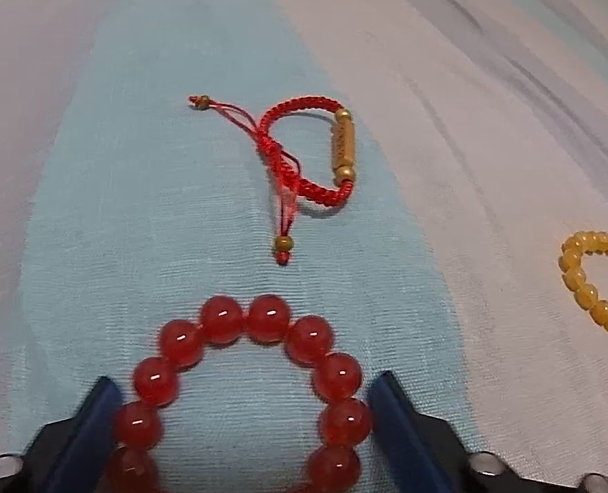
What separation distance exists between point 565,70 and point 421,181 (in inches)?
14.03

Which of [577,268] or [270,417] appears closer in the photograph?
[270,417]

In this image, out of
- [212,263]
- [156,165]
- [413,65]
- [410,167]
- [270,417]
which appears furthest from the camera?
[413,65]

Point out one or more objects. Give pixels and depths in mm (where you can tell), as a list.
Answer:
- gold tube (343, 146): 172 mm
- yellow bead bracelet (591, 244)

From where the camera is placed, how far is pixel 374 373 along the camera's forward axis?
0.392 ft

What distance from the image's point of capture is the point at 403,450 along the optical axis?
0.287 feet

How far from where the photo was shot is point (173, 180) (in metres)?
0.155

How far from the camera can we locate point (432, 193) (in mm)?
176

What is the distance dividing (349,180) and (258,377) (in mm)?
85

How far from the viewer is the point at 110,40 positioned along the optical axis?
0.781 ft

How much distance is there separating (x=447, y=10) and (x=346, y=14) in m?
0.166

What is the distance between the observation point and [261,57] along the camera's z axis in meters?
0.238

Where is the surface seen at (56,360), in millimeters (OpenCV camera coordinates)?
(-71, 32, 103)

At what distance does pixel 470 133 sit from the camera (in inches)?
8.62

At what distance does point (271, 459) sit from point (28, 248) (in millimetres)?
107

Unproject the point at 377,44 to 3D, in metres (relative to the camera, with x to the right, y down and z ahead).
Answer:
(0.058, -0.150, 0.285)

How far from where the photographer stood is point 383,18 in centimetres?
33.1

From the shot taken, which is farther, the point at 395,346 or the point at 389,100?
the point at 389,100
